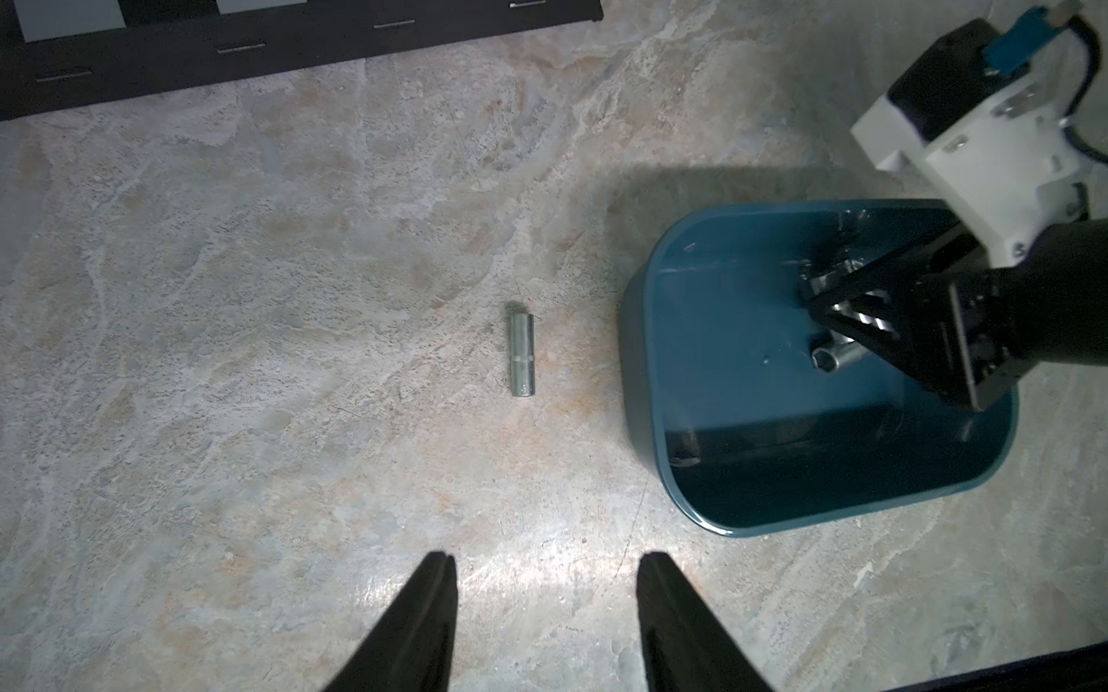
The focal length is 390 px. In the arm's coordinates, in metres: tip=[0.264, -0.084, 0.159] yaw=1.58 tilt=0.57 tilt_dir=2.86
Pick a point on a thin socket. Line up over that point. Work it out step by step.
Thin socket: at (521, 323)
Where the gripper would land: (503, 455)
Offset right in the picture: about 0.010 m
Offset up in the picture: about 0.076 m
Picture right, in the arm's axes = (cos(yaw), sin(yaw)) = (cos(1.58), sin(1.58)) = (-0.009, 1.000)
Picture up, in the arm's axes = (-sin(yaw), cos(yaw)) = (-1.000, -0.009)
Move = offset right * picture right + offset up * picture up = 0.010 * (-0.009, 1.000) + 0.076 * (-1.000, -0.009) = (-0.076, 0.009) m
Target = tip + move = (0.264, -0.084) + (-0.076, 0.009) = (0.188, -0.075) m
Length of the move = sqrt((-0.076)^2 + 0.009^2) = 0.077 m
Lined up to begin with (within 0.02 m)? 0.077 >= 0.02, so no
